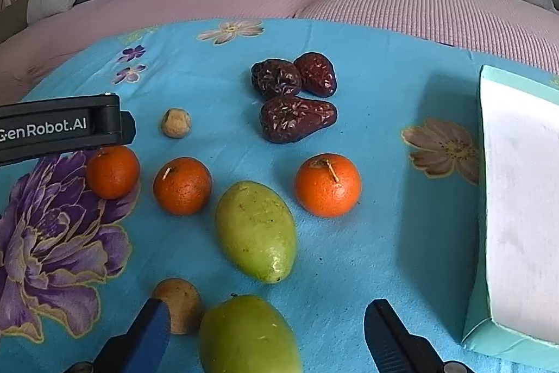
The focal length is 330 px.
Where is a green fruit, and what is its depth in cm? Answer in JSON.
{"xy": [249, 355], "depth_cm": 11.0}
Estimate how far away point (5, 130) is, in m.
0.080
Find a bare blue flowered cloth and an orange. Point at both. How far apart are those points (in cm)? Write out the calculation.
Bare blue flowered cloth: pixel (68, 264), depth ≈ 18.0 cm
Orange: pixel (327, 185), depth ≈ 16.4 cm
Gap in the image plane ≈ 16.0 cm
Depth gap = 18.0 − 16.4 = 1.6 cm
Distance = √(gap in the image plane² + depth gap²) = √(16.0² + 1.6²) = 16.1 cm
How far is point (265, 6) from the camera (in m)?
0.497
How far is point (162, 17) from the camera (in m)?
0.524
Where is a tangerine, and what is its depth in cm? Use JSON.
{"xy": [113, 171], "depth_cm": 19.9}
